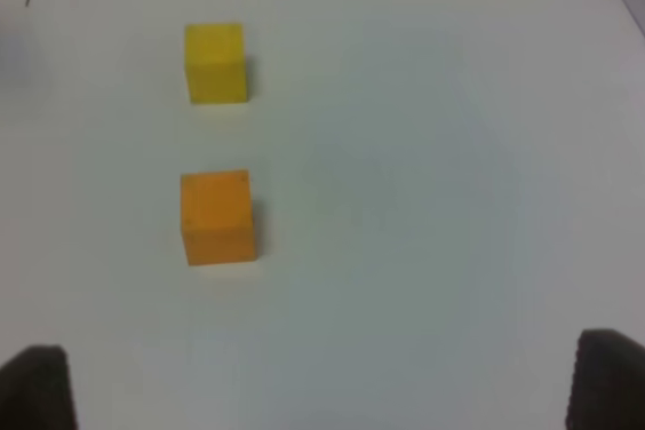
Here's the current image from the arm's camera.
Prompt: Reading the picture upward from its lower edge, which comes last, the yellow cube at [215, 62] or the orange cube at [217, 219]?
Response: The yellow cube

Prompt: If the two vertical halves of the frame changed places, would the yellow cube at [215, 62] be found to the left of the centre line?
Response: No

